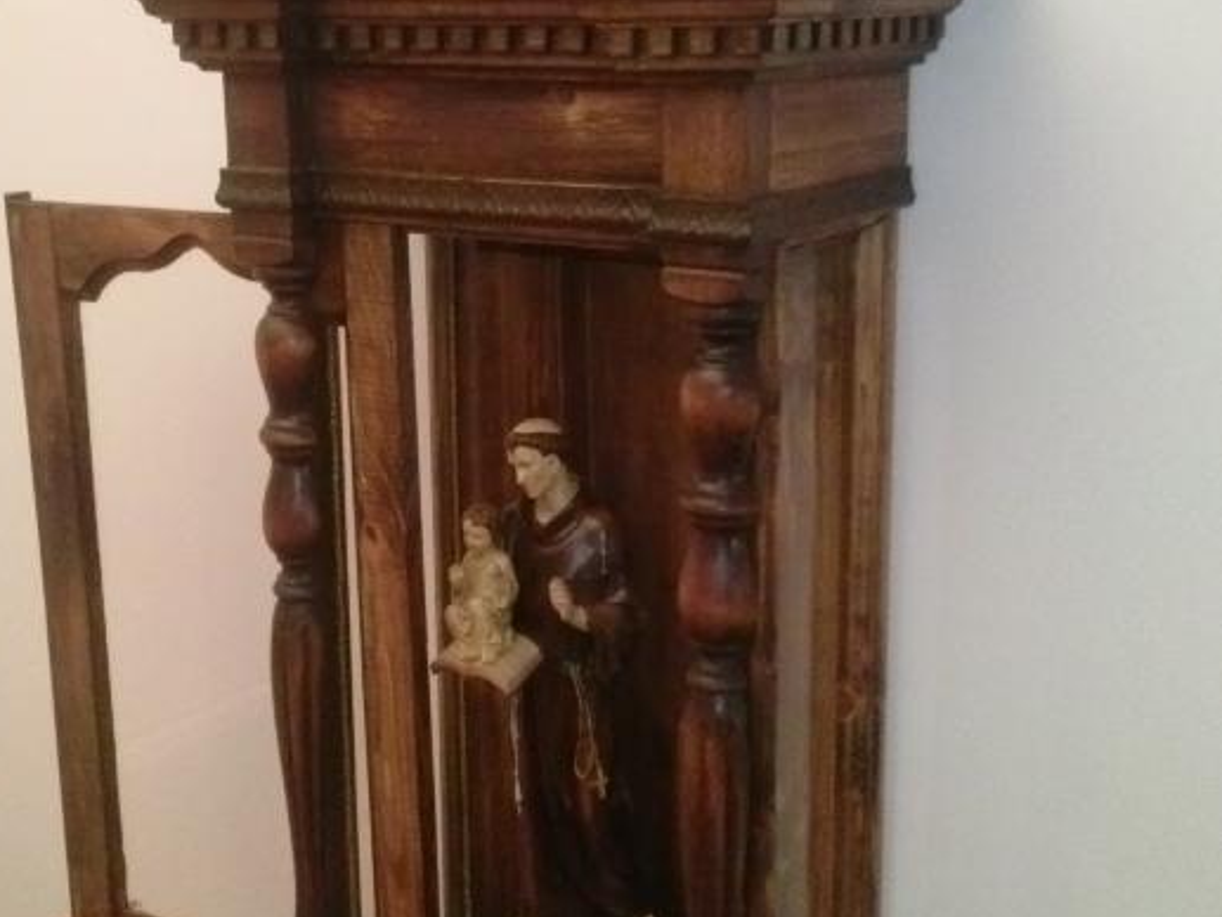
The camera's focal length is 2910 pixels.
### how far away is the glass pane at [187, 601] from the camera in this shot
Looking through the camera, the glass pane at [187, 601] is about 135.1 cm away.

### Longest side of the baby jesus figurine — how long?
The maximum extent of the baby jesus figurine is roughly 7.1 cm.

